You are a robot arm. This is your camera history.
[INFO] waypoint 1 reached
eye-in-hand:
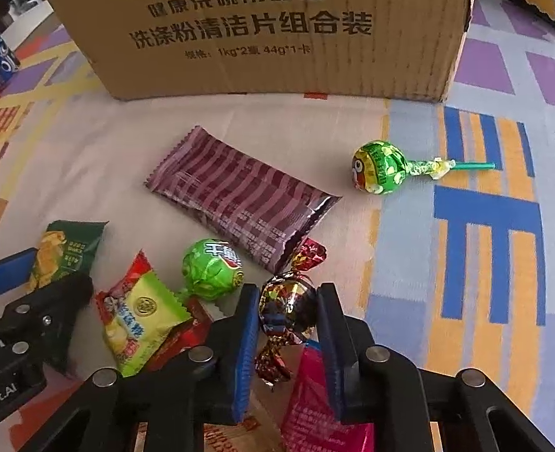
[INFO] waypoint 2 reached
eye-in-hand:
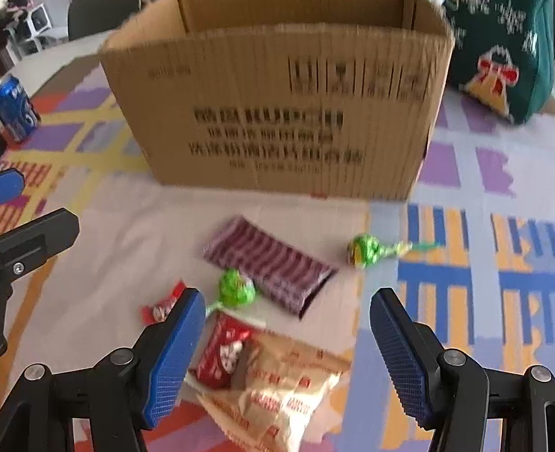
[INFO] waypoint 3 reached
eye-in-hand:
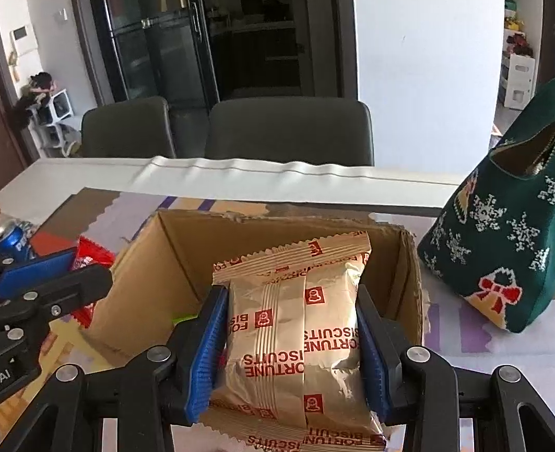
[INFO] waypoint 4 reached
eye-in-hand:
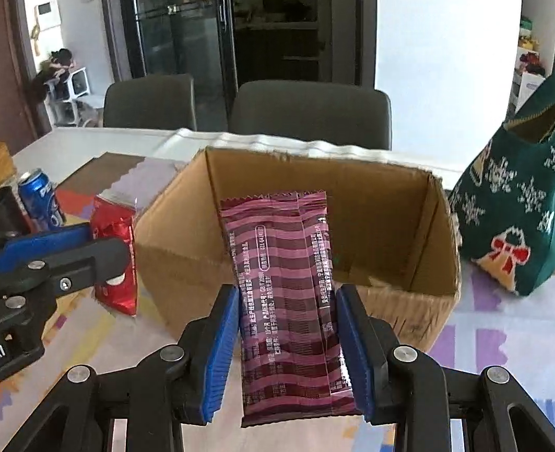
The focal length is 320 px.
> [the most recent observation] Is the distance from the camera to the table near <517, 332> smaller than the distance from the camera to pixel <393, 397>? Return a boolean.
false
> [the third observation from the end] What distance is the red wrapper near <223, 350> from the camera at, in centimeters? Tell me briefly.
The red wrapper near <223, 350> sits about 18.9 cm away.
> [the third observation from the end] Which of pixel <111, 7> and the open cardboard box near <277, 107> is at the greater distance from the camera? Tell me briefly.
Farther: pixel <111, 7>
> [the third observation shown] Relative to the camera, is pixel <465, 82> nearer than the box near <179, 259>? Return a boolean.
false
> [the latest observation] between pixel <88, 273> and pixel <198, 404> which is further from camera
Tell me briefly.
Pixel <88, 273> is further.
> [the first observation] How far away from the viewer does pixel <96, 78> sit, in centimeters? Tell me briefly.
Roughly 24.1 cm.
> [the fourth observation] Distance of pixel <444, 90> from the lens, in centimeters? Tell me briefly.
Approximately 110.7 cm.
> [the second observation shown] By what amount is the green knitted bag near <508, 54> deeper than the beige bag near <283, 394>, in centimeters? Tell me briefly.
Looks like 7.8 cm.
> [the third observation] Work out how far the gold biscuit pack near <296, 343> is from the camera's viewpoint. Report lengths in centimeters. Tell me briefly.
9.2 cm, roughly.
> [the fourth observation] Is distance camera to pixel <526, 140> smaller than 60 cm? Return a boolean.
true
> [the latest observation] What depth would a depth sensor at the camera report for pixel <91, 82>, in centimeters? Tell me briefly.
Approximately 175.1 cm.
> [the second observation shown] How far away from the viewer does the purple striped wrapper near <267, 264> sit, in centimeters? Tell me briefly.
23.2 cm, roughly.
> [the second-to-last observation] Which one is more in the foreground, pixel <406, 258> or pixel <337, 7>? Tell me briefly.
It looks like pixel <406, 258> is nearer.
